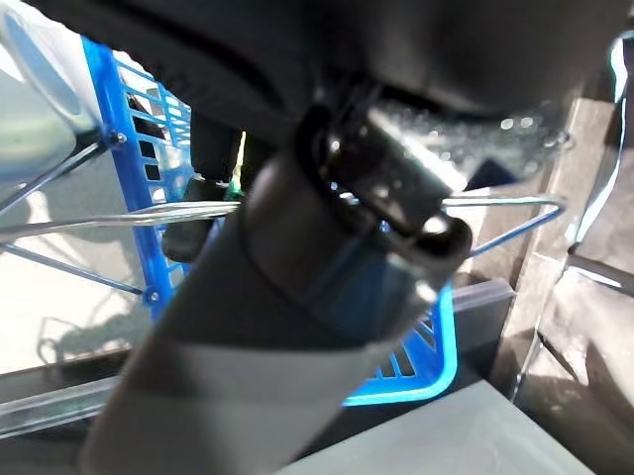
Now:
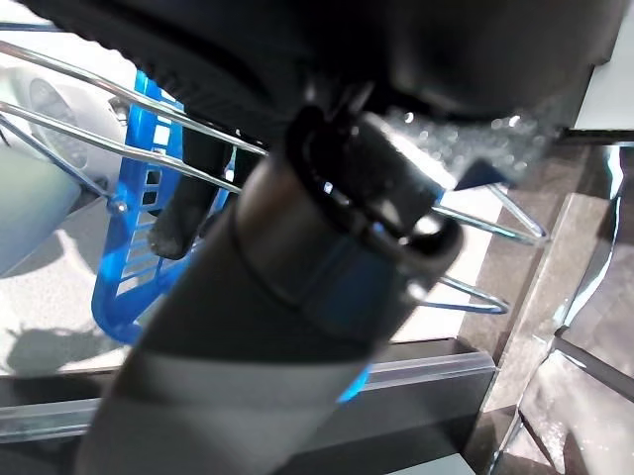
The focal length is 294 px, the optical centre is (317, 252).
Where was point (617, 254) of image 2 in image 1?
[625, 161]
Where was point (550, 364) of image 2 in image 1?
[565, 282]
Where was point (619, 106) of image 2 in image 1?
out of view
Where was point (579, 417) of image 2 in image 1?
[598, 327]
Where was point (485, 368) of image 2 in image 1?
[502, 294]
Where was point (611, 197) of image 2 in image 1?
[616, 99]
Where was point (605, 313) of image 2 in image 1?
[617, 221]
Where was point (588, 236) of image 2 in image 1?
[596, 144]
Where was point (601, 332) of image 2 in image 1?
[615, 241]
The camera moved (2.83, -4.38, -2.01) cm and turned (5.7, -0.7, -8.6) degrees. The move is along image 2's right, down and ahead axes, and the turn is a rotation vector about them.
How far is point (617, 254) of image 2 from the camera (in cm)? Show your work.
Same point in image 1: (625, 161)
Lens distortion: too large to triangulate
Estimated depth: about 72.4 cm
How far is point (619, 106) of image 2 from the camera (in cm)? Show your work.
Same point in image 1: out of view, so can't triangulate
Estimated depth: about 50.4 cm
